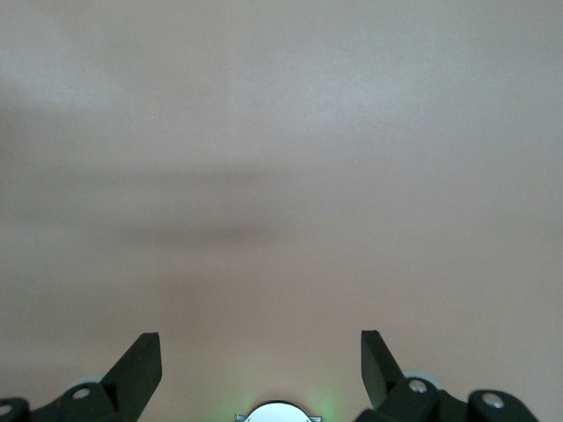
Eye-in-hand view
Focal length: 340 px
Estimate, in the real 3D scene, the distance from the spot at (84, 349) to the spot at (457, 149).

83.2cm

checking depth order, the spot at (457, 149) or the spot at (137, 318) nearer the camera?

the spot at (457, 149)

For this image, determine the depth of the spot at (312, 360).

70.6cm

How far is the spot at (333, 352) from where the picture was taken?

69.9cm

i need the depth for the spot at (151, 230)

64.1cm

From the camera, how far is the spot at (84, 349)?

70.5cm

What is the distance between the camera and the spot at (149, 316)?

68.3cm

